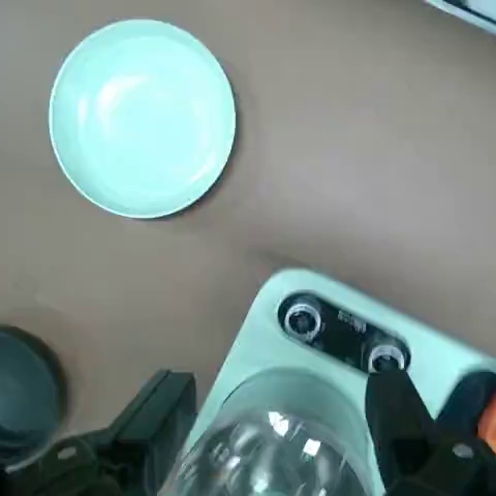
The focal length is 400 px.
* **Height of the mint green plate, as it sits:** 19mm
